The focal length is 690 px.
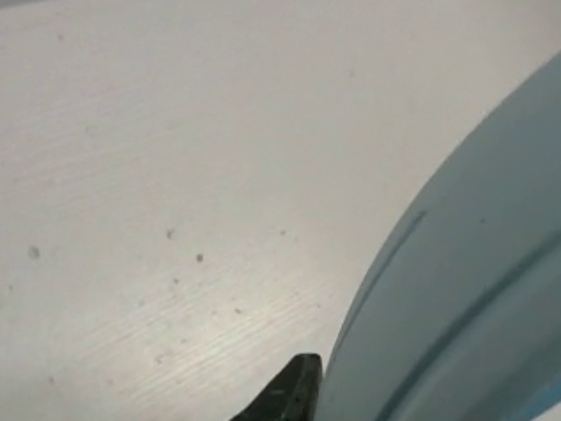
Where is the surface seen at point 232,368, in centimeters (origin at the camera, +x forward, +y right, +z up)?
(48.9, -3.4, -11.2)

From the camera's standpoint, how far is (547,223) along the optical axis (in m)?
0.066

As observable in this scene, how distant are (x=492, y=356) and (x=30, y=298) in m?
0.427

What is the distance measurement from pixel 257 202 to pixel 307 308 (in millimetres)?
89

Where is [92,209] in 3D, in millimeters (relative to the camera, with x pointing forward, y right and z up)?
(485, -125, 0)

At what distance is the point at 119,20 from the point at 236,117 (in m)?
0.106

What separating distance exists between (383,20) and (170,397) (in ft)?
1.266

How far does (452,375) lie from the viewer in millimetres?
70

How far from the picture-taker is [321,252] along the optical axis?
21.51 inches

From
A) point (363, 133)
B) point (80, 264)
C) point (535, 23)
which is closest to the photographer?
point (80, 264)

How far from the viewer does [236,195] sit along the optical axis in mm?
531

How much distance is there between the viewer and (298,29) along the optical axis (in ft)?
1.970

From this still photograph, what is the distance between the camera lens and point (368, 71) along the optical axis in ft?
2.032

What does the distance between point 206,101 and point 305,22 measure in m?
0.125

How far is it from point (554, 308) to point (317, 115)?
0.527 metres

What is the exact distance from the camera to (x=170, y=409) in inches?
18.26

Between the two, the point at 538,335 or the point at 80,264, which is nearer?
the point at 538,335

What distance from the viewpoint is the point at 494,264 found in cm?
7.0

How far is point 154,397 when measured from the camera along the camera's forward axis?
1.516ft

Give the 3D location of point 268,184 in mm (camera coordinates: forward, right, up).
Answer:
(545, -9, 19)

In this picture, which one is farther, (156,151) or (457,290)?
(156,151)

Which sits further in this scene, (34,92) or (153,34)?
(153,34)

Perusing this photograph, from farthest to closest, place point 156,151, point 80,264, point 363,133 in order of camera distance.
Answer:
point 363,133 > point 156,151 > point 80,264
